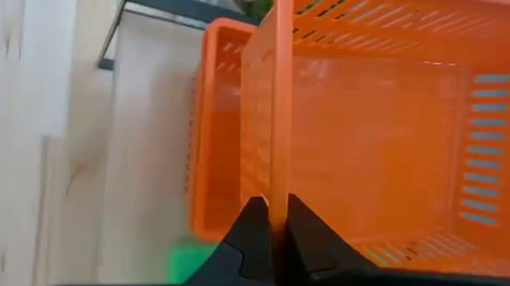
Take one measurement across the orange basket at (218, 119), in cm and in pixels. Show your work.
Real span ~ 12.0 cm
Edges: (208, 241), (227, 18)
Span in the image = sqrt((227 - 208)**2 + (241 - 18)**2) = 224 px
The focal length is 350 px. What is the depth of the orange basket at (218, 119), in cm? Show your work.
Depth = focal length * real span / span in the image = 350 * 12.0 / 224 = 18.8 cm
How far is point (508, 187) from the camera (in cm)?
17.7
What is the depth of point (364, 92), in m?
0.170
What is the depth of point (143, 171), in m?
0.229
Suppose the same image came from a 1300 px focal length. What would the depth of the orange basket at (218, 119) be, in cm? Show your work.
Depth = focal length * real span / span in the image = 1300 * 12.0 / 224 = 69.6 cm
